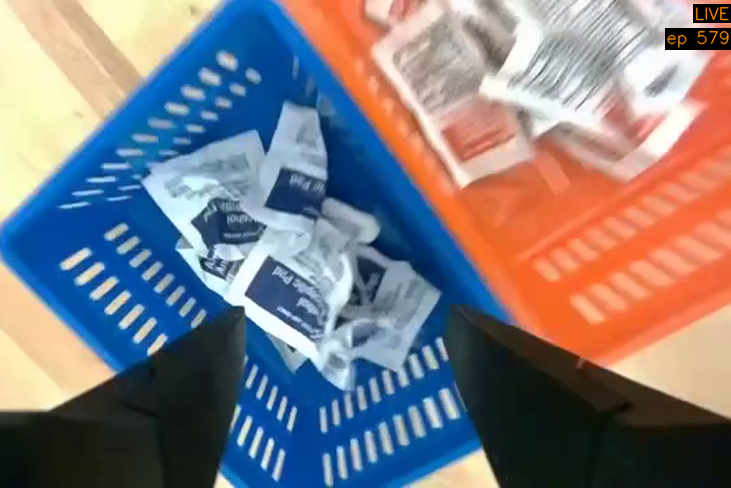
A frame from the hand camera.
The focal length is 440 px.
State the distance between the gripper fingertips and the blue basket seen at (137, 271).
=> About 10.0 centimetres.
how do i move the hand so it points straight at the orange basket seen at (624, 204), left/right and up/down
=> Jog 11.1 centimetres to the right and 1.3 centimetres up.
